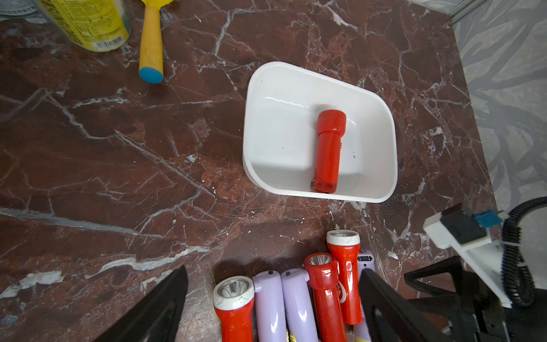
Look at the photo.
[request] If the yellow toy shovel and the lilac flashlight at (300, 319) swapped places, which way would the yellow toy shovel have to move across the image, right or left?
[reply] right
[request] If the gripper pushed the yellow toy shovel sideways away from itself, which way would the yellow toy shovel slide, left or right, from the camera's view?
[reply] left
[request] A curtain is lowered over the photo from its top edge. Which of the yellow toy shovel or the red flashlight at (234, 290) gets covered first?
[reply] the yellow toy shovel
